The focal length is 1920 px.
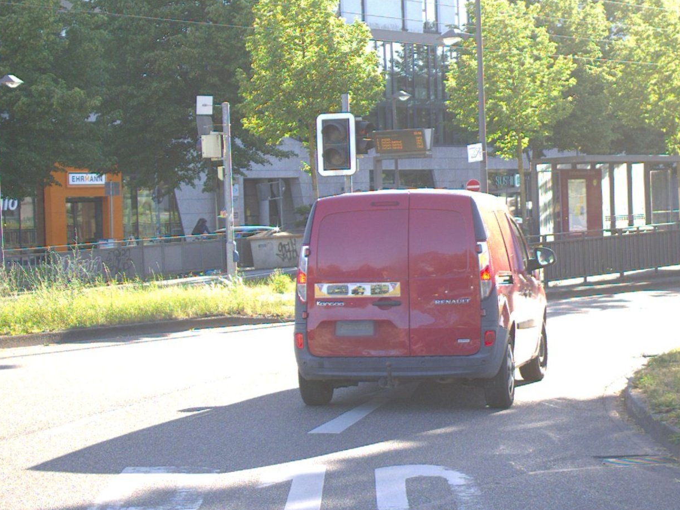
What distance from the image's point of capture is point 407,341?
1474 centimetres

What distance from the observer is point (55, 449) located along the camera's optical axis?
13.2m

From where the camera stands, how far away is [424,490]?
11.1m

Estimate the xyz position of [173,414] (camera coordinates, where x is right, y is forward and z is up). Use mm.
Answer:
(-1333, 15376, -1265)

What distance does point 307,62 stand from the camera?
47689 millimetres

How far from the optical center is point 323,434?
13.9 m

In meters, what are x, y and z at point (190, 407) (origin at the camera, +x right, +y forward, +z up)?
(-1.23, 15.90, -1.26)

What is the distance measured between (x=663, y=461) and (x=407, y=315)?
9.80ft

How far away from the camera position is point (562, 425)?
47.1ft

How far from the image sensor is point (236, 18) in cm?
6113

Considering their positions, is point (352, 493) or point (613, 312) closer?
point (352, 493)

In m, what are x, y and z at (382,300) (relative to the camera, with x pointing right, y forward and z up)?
(0.33, 14.75, -0.35)

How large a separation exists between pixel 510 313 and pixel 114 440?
3.25m

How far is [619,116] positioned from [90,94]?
30590 millimetres

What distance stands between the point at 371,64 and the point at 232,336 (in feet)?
83.5

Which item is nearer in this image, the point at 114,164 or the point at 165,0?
the point at 165,0

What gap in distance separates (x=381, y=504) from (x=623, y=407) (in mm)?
5705

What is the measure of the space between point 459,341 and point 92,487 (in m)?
4.20

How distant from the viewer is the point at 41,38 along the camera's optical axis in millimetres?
54440

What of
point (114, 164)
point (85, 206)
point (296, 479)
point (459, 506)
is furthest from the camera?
point (85, 206)

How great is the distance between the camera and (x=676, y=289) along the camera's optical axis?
35303 millimetres

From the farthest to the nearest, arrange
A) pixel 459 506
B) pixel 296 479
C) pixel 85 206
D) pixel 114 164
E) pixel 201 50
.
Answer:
pixel 85 206 → pixel 114 164 → pixel 201 50 → pixel 296 479 → pixel 459 506
